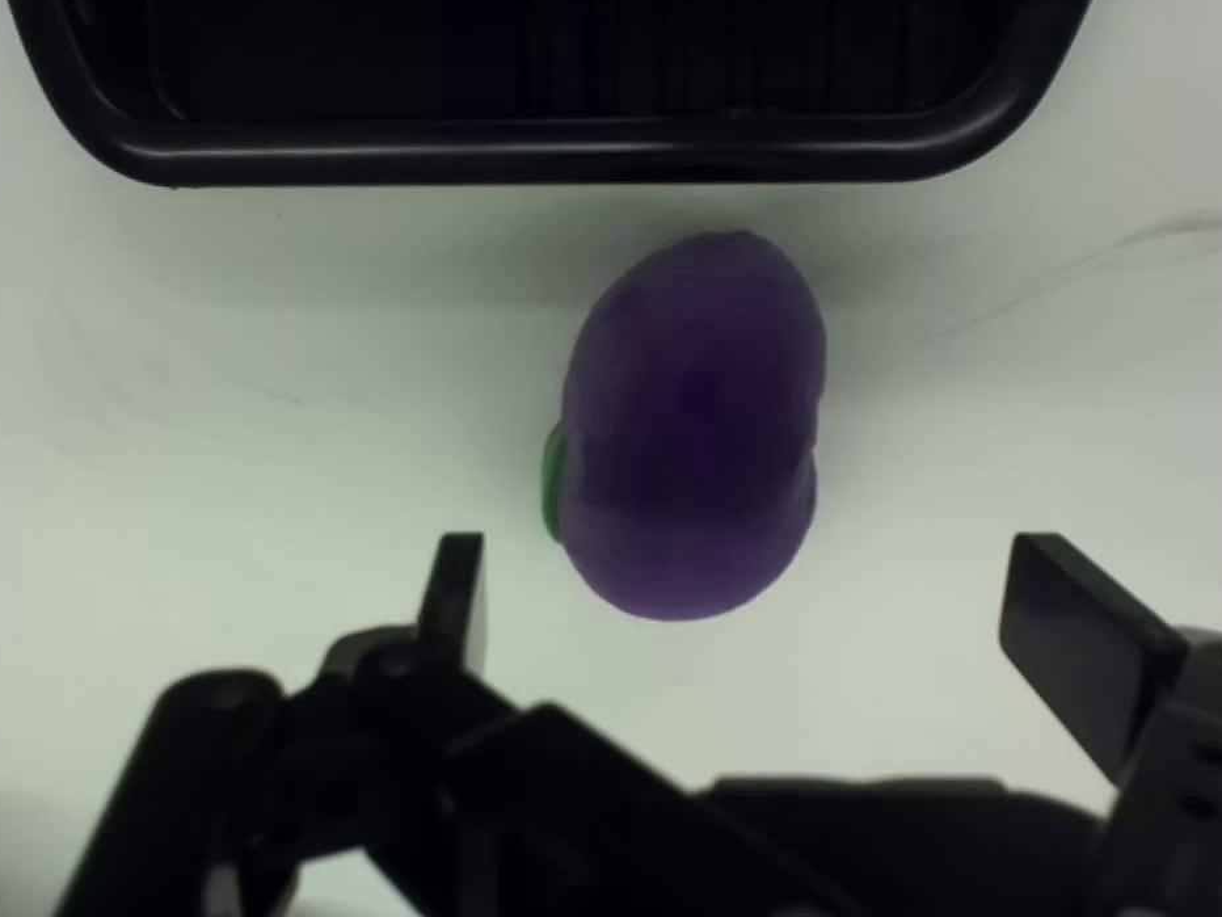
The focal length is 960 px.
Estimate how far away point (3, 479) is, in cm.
27.7
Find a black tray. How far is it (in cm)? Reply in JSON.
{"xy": [235, 79], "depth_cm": 24.8}
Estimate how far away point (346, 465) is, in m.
0.263
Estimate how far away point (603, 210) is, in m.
0.244
